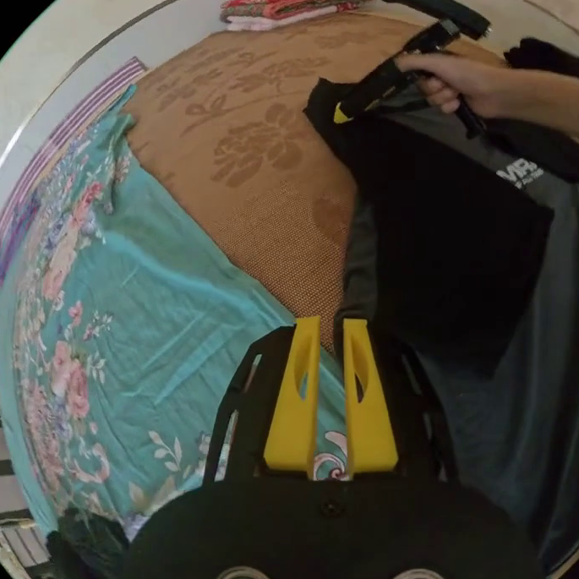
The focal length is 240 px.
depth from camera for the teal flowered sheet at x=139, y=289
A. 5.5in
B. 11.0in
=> B
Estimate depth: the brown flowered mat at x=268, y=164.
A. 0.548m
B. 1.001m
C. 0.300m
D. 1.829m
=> C
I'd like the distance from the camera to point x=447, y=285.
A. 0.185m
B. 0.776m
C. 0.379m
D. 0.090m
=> A
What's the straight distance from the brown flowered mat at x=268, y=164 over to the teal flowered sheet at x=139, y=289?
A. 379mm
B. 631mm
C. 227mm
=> C
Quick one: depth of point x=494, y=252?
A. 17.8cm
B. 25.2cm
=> A
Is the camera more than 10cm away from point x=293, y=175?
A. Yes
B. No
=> A
